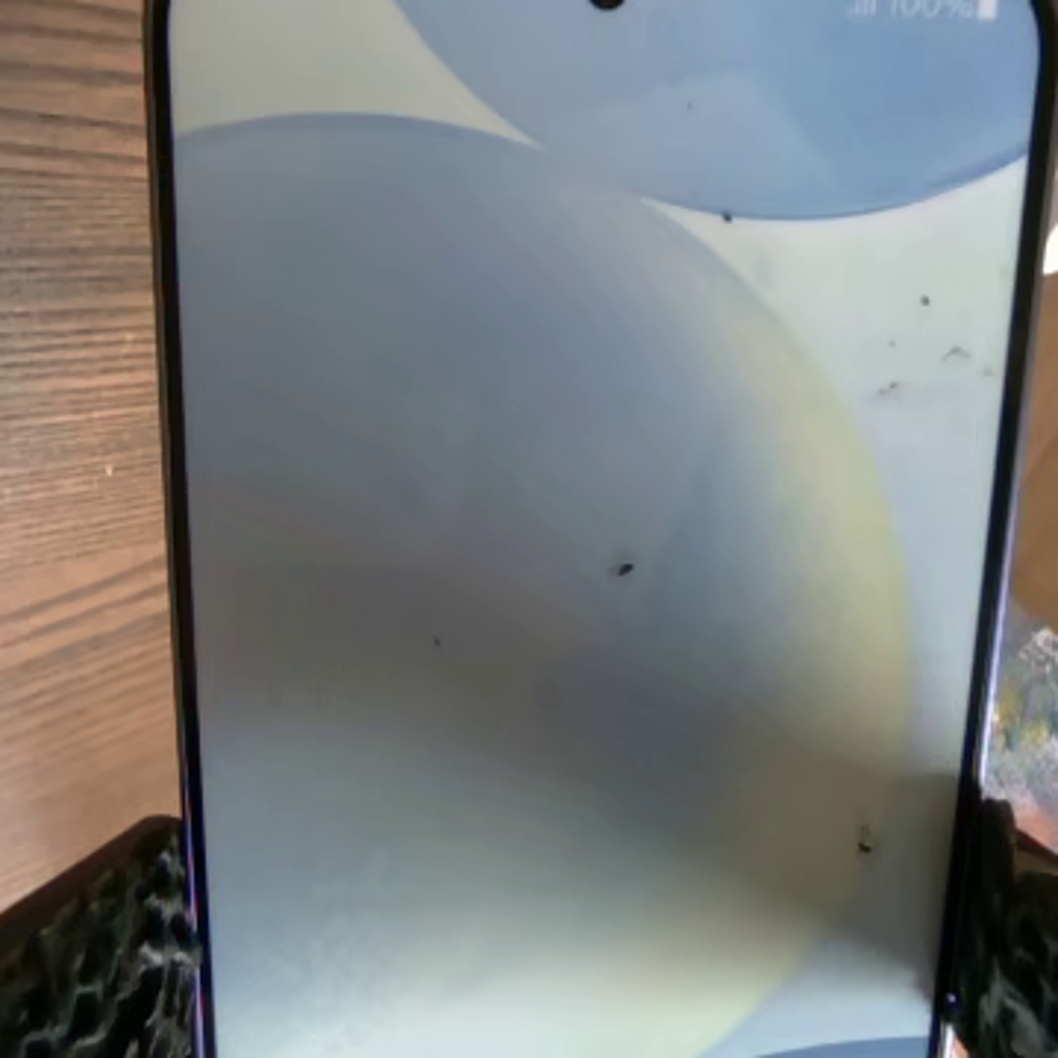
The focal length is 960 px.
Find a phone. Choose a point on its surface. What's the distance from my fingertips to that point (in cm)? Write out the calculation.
Where the fingertips would meet: pixel (587, 870), depth ≈ 9.5 cm
Phone: pixel (598, 248), depth ≈ 7.5 cm
Ahead = object depth - fingertip depth = 7.5 - 9.5 = -2.0 cm
Right of the fingertips ≈ 0.1 cm
Down from the fingertips ≈ -5.6 cm
Distance = √(ahead² + right² + down²) = √((-2.0)² + 0.1² + (-5.6)²) = 5.9 cm
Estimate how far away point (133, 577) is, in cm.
25.9
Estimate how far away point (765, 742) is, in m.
0.086
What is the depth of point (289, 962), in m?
0.090
